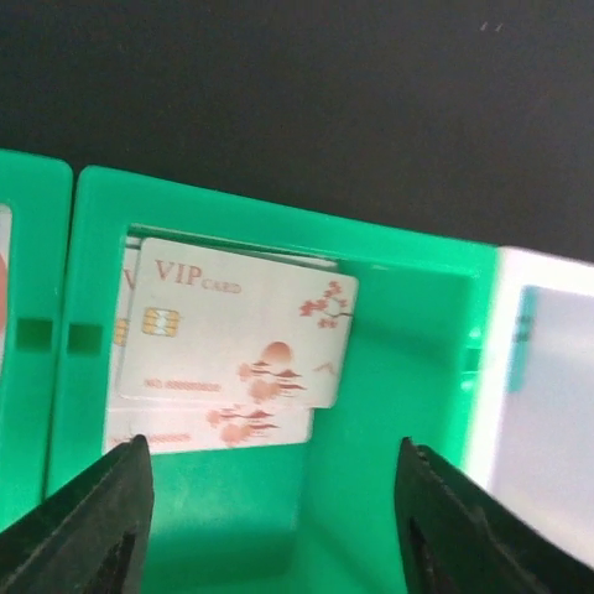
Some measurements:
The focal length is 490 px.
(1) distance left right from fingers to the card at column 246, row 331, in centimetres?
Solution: 1.1 cm left or so.
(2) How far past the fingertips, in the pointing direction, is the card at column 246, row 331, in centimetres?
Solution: 8.3 cm or so.
